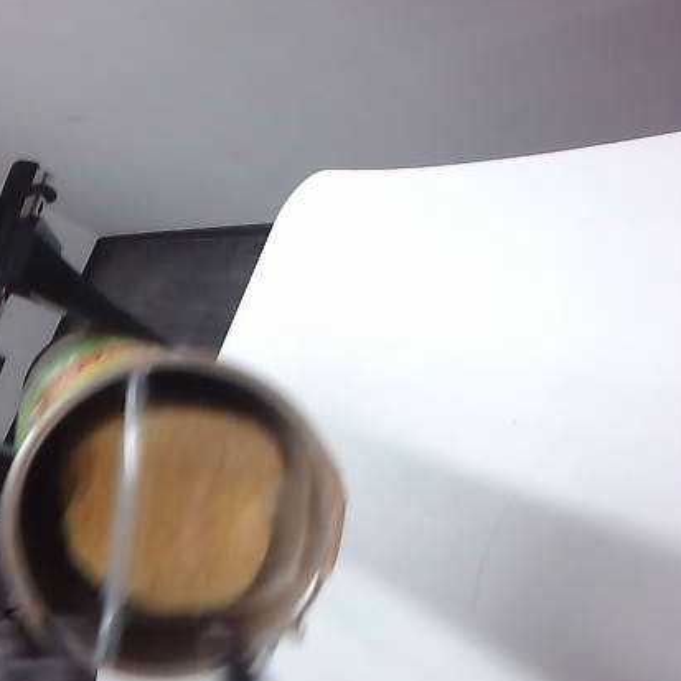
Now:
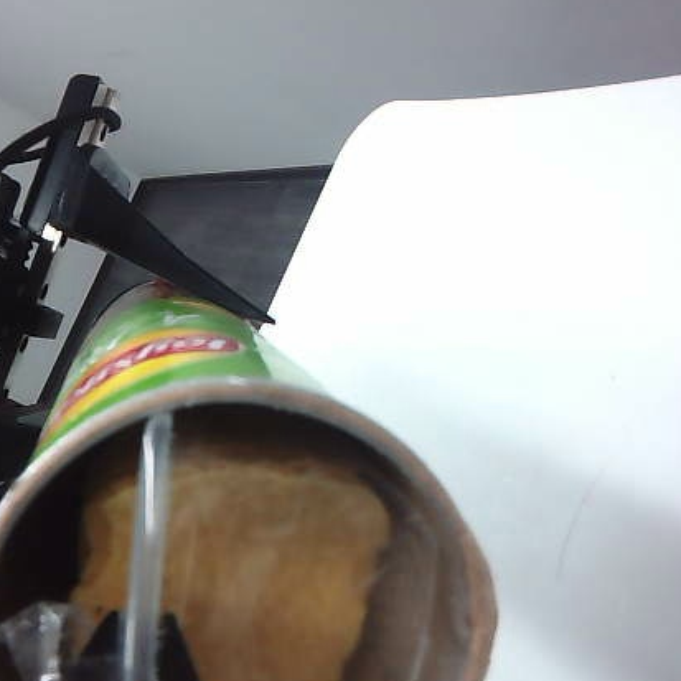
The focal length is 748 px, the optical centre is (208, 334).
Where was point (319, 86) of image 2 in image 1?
[265, 150]
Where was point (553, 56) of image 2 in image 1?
[478, 123]
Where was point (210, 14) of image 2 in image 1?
[159, 83]
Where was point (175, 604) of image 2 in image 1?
moved
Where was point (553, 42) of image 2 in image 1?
[477, 110]
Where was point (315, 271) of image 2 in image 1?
[257, 328]
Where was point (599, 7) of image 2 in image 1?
[516, 79]
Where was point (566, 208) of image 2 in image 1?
[474, 269]
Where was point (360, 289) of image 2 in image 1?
[297, 345]
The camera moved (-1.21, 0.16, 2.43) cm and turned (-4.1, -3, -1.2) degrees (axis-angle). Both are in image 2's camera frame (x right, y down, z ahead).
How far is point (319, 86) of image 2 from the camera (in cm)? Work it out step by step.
In image 1: (265, 150)
Lens distortion: small
Corrected for the turn = (265, 150) rotated by (4.1, 3, 1.2) degrees = (311, 93)
Parallax in x = 311 - 319 = -8 px, too small to triangulate
Estimated depth ≈ 140.2 cm
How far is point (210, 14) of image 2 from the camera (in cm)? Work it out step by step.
In image 1: (159, 83)
Lens distortion: small
Corrected for the turn = (159, 83) rotated by (4.1, 3, 1.2) degrees = (203, 22)
Parallax in y = 22 - 14 = 8 px, too small to triangulate
Estimated depth ≈ 128.6 cm
